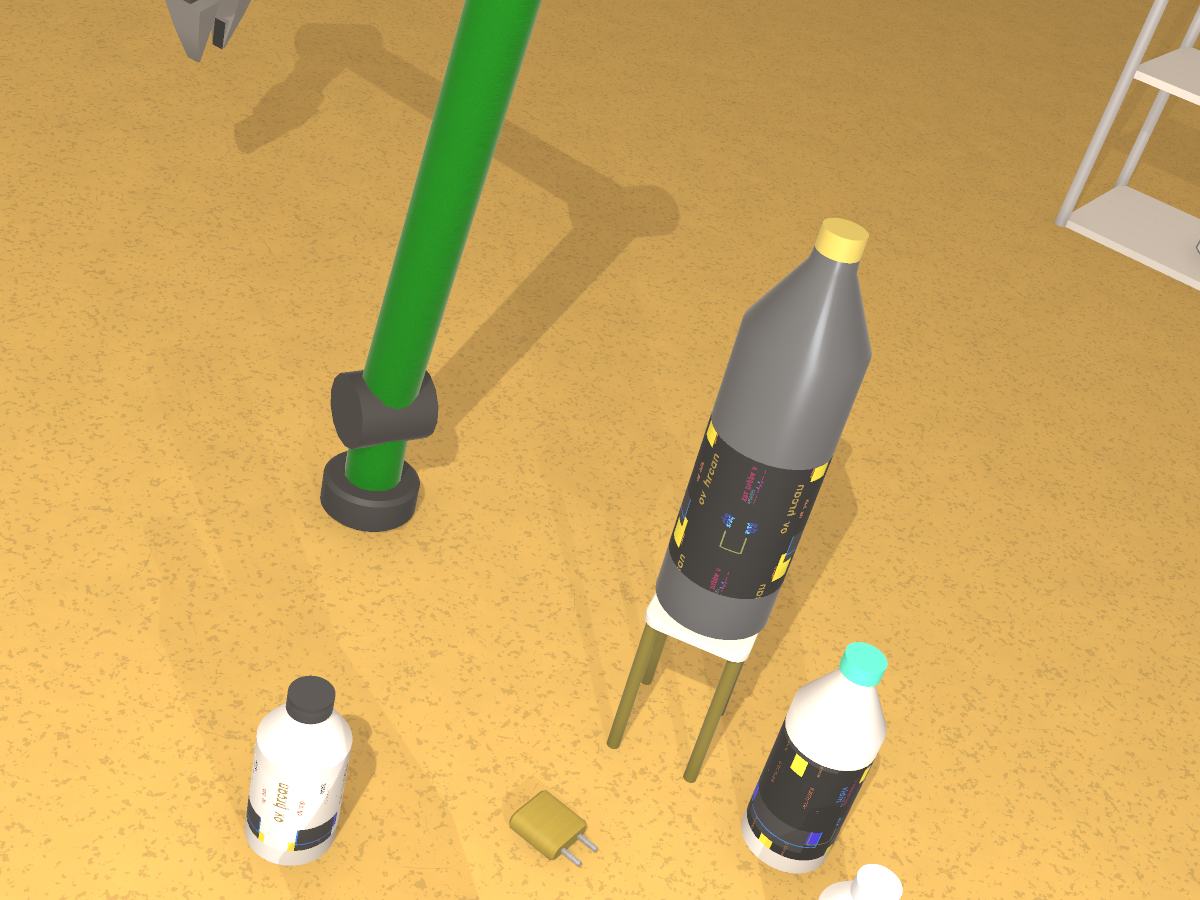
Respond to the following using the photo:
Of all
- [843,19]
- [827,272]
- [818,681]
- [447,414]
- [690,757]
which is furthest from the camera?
[843,19]

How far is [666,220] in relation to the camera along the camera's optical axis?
1924 mm

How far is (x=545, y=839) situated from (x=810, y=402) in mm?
362

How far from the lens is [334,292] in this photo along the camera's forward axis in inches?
61.44

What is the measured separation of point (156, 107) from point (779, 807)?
1.319m

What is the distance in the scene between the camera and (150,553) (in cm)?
114.9

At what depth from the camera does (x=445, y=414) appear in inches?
55.63

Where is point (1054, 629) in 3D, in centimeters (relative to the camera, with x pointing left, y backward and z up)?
(-44.1, -134.9, -17.4)

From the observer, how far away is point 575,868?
98.5cm

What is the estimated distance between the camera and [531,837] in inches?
38.77

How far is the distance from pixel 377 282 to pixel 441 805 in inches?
29.94

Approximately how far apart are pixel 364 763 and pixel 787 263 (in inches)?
42.98

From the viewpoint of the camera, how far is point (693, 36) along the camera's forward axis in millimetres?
2639

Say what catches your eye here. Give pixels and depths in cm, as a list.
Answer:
- plug (550, 826): 99.0 cm

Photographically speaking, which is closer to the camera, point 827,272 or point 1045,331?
point 827,272

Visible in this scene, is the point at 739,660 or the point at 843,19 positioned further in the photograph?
the point at 843,19

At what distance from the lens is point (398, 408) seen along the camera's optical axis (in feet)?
3.861

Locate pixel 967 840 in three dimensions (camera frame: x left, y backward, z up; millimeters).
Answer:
(-289, -1094, -307)
